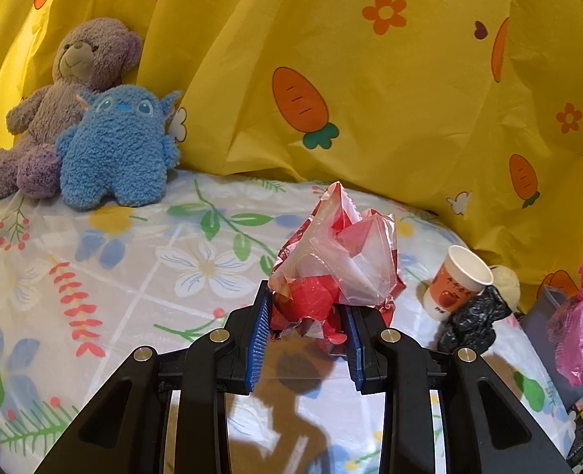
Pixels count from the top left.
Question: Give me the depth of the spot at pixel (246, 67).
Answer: Approx. 27.3 centimeters.

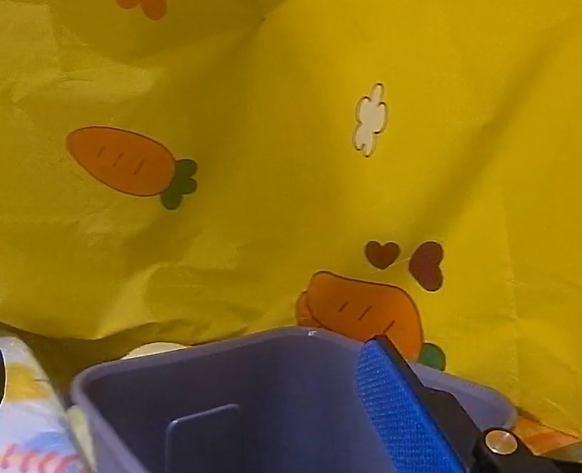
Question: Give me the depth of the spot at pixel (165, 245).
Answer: Approx. 58.9 centimeters.

